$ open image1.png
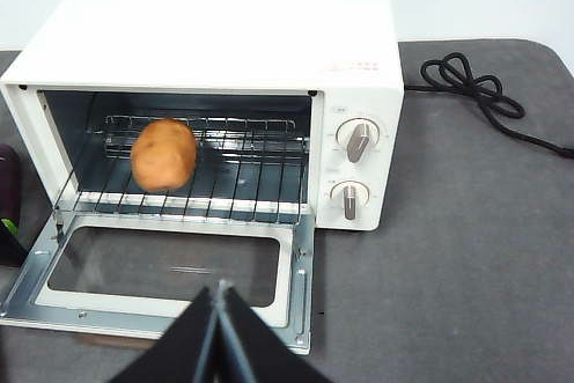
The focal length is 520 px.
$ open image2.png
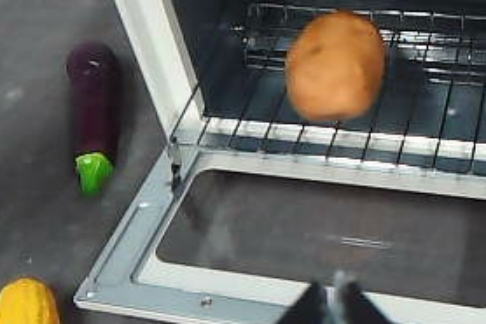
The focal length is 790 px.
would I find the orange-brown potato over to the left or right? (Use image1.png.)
left
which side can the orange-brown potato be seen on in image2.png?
right
